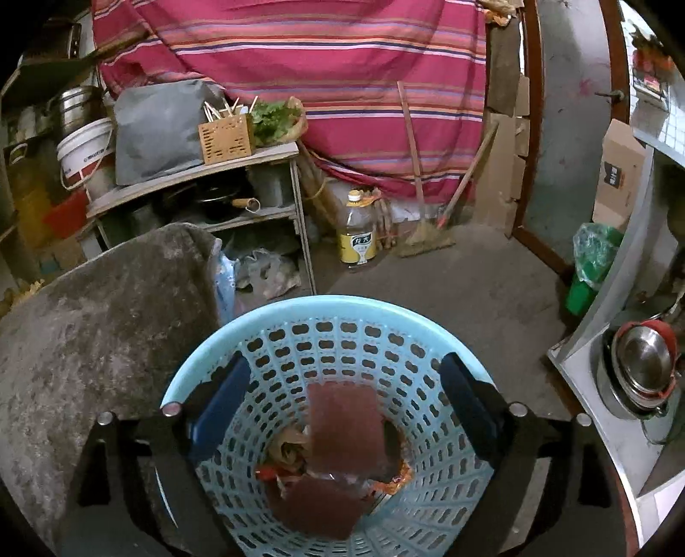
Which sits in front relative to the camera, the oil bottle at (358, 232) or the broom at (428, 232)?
oil bottle
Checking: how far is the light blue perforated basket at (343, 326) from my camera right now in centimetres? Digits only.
25.2
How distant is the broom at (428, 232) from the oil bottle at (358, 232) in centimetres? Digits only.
41.0
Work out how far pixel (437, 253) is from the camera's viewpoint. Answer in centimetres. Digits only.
121.6
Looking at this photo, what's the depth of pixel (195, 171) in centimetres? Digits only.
62.7
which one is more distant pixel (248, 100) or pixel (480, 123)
pixel (480, 123)
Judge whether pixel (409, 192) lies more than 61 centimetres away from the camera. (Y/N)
Y
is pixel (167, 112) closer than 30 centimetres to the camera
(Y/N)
N
